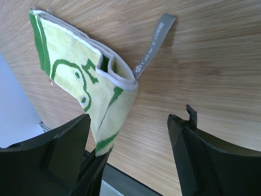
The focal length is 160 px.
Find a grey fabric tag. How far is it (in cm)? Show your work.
Pixel: (151, 47)
Edges: (135, 77), (170, 14)
Apparent size = √((170 − 135)² + (77 − 14)²) = 72 px
Actual size ≈ 6.8 cm
Depth = focal length × actual size ÷ apparent size = 160 × 6.8 ÷ 72 = 15.1 cm
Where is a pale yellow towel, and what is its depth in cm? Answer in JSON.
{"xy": [69, 69], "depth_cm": 25.3}
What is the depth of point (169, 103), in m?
0.177
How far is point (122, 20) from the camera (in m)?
0.162
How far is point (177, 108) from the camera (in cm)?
17.2
